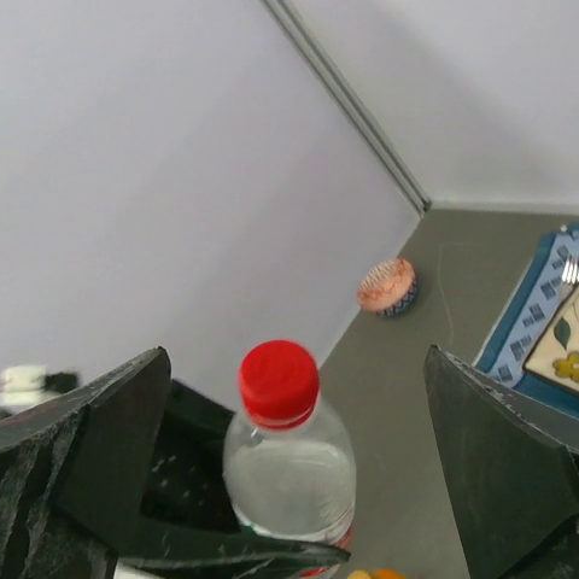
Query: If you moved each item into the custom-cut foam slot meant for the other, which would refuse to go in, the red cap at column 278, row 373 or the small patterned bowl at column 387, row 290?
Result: The small patterned bowl
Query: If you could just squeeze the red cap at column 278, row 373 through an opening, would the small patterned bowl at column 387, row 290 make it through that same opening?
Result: No
